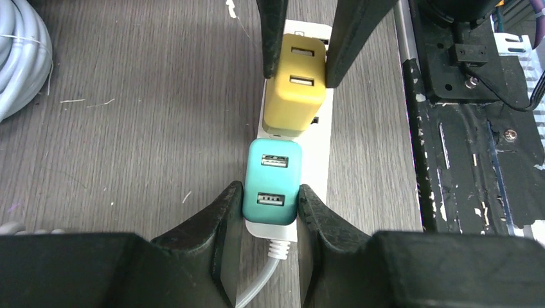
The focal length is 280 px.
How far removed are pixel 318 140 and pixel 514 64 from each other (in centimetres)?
21.1

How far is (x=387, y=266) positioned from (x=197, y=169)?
18.2 centimetres

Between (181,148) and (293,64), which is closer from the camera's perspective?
(293,64)

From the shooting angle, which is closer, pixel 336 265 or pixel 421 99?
pixel 336 265

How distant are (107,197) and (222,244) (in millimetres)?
149

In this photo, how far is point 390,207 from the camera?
21.0 cm

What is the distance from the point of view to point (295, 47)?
0.460 ft

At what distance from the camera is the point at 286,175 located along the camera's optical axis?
5.10 inches

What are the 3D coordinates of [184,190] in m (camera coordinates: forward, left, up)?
(0.199, 0.063, -0.025)

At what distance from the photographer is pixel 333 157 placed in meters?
0.22

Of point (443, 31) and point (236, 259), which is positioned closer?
point (236, 259)

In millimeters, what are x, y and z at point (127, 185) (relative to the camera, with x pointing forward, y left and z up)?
(196, 102, -21)

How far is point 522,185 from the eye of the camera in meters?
0.22

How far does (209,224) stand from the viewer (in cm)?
8.9

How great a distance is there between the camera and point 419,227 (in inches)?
8.21

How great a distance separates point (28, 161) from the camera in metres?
0.19

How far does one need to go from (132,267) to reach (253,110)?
188mm
